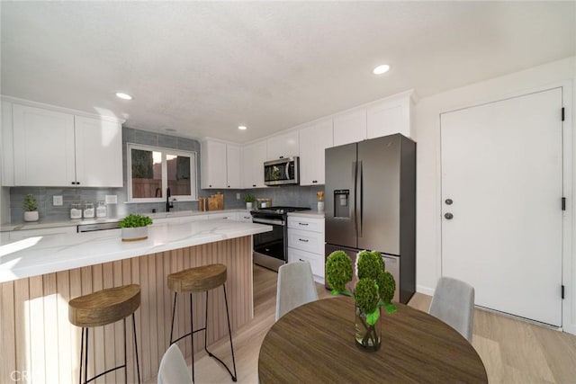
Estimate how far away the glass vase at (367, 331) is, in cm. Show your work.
Edge pixels: (355, 306), (377, 350)
Actual size ≈ 18.1 cm
Apparent size = sqrt((377 - 355)^2 + (350 - 306)^2) = 49 px
Focal length ≈ 220 px
Distance = focal length * actual size / apparent size = 220 * 18.1 / 49 = 81.3 cm
